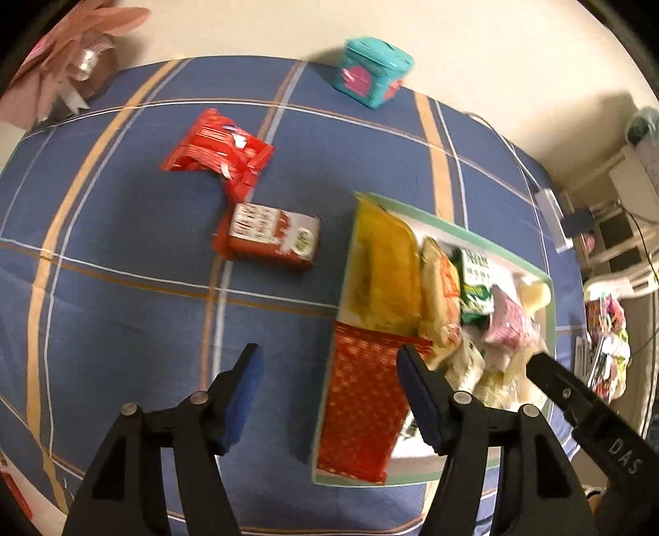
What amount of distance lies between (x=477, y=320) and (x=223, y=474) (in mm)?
266

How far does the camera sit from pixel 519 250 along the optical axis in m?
0.282

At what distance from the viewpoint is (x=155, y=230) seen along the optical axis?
0.184 metres

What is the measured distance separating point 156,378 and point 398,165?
1.039 ft

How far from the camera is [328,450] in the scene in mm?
152

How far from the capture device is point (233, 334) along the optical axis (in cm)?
18.0

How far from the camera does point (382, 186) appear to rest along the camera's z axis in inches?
9.66

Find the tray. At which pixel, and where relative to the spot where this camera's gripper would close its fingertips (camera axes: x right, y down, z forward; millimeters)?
(453, 229), offset (122, -87, 93)

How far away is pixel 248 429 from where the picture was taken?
16.3cm

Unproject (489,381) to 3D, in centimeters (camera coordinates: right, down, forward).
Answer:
(15.2, 9.3, 19.2)

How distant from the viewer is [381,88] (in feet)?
0.815

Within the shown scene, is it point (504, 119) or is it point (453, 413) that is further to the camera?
point (504, 119)

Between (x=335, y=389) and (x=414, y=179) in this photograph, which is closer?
(x=335, y=389)

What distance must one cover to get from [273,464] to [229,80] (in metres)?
0.443

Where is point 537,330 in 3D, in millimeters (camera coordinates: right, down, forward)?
(237, 54, 211)

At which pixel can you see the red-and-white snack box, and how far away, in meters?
[273, 237], 0.182 meters

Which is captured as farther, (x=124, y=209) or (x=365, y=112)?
(x=365, y=112)

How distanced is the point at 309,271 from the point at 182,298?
0.107 m

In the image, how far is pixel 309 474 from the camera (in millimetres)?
162
